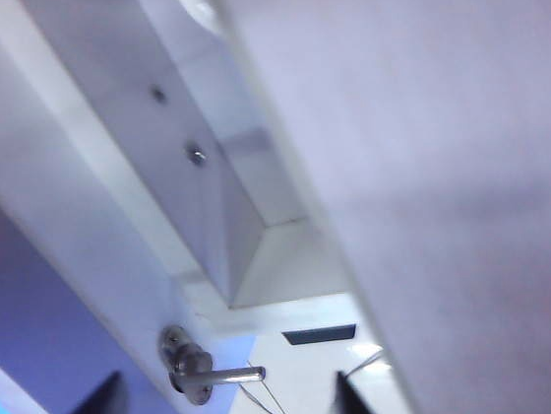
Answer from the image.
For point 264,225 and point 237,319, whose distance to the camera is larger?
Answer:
point 264,225
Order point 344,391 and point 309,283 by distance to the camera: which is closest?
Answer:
point 344,391
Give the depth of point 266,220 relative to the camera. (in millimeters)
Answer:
252
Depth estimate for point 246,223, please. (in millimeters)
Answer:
239
